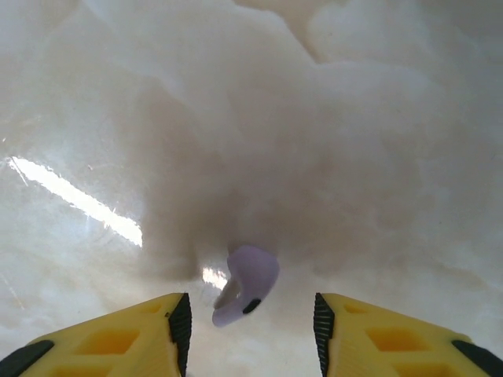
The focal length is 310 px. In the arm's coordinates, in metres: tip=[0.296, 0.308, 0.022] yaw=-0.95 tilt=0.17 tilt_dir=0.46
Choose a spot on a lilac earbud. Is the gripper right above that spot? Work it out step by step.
Lilac earbud: pixel (245, 285)
Going straight down, the gripper lands at: (252, 285)
Error right in the picture ≈ -0.002 m
Error up in the picture ≈ 0.000 m
Picture right, in the arm's axes = (cos(yaw), sin(yaw)) = (cos(-0.95), sin(-0.95)) = (0.582, -0.813)
Picture up, in the arm's axes = (-sin(yaw), cos(yaw)) = (0.813, 0.582)
Move = error right × picture right + error up × picture up = -0.002 × (0.582, -0.813) + 0.000 × (0.813, 0.582) = (-0.001, 0.002) m
Goal = tip + move = (0.296, 0.308) + (-0.001, 0.002) = (0.295, 0.310) m
Length of the move = √((-0.001)² + 0.002²) = 0.002 m
Lined up (within 0.02 m)? 0.002 < 0.02, so yes
